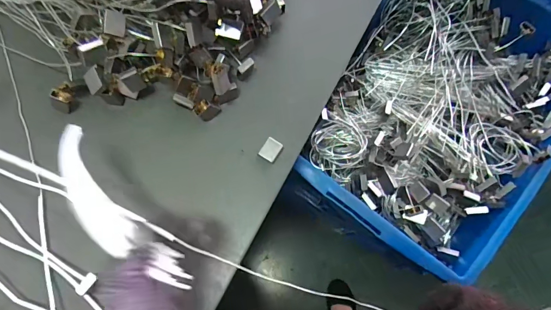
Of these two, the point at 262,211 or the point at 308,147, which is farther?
the point at 308,147

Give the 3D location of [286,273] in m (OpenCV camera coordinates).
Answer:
(0.037, 0.396, 1.193)

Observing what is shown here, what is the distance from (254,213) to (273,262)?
738 mm

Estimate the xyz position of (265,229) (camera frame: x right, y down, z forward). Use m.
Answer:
(-0.034, 0.251, 1.197)

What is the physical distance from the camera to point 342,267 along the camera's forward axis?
1147mm

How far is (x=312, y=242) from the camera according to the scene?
3.851 ft

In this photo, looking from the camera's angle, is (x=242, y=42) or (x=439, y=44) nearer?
(x=242, y=42)

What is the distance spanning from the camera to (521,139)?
0.628 m

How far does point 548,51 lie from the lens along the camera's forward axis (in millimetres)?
662

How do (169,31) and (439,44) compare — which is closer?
(169,31)

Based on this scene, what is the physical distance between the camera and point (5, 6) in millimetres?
552

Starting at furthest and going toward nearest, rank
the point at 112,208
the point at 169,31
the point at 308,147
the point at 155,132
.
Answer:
the point at 308,147
the point at 155,132
the point at 169,31
the point at 112,208

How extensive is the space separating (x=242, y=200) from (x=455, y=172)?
39.1cm

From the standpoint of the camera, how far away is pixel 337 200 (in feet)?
1.985

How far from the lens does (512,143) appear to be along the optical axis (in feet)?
2.090

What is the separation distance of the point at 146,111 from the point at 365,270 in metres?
0.853

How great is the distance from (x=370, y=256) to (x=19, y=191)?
3.033ft

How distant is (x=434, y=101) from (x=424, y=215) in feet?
0.698

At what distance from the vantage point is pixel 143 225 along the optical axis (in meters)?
0.370

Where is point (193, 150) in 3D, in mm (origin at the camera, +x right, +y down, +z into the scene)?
(-123, -7, 528)

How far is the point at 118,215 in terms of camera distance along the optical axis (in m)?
0.364

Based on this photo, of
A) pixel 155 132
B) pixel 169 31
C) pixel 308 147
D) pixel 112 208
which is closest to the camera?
pixel 112 208

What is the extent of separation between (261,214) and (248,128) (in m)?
0.130
